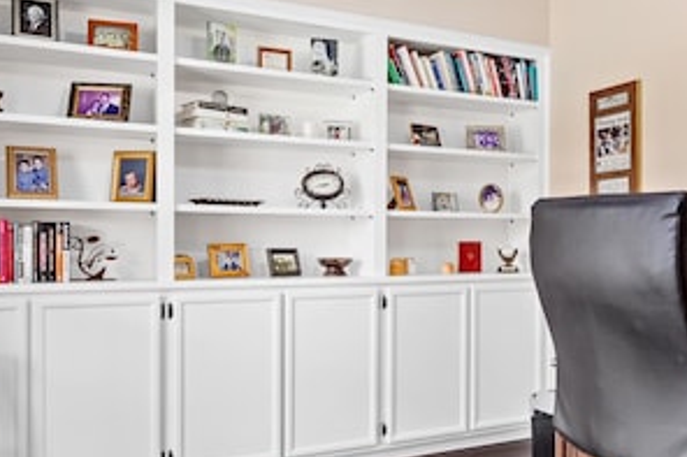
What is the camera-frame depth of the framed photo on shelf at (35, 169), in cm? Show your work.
Opposite edges: (32, 146), (32, 199)
Actual size across the view ≈ 20.9 cm
Apparent size = 199 - 146 = 53 px
Focal length ≈ 710 px
Distance from the camera = focal length * actual size / apparent size = 710 * 20.9 / 53 = 280.0 cm
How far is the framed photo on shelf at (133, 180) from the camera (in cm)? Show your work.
Opposite edges: (133, 150), (133, 202)
Actual size across the view ≈ 21.9 cm
Apparent size = 202 - 150 = 52 px
Distance from the camera = focal length * actual size / apparent size = 710 * 21.9 / 52 = 299.0 cm
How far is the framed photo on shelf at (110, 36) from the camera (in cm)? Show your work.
Opposite edges: (87, 32), (139, 37)
Actual size across the view ≈ 21.8 cm
Apparent size = sqrt((139 - 87)^2 + (37 - 32)^2) = 52 px
Distance from the camera = focal length * actual size / apparent size = 710 * 21.8 / 52 = 297.7 cm
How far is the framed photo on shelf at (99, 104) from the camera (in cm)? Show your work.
Opposite edges: (68, 99), (131, 103)
Actual size across the view ≈ 26.0 cm
Apparent size = sqrt((131 - 68)^2 + (103 - 99)^2) = 63 px
Distance from the camera = focal length * actual size / apparent size = 710 * 26.0 / 63 = 293.0 cm
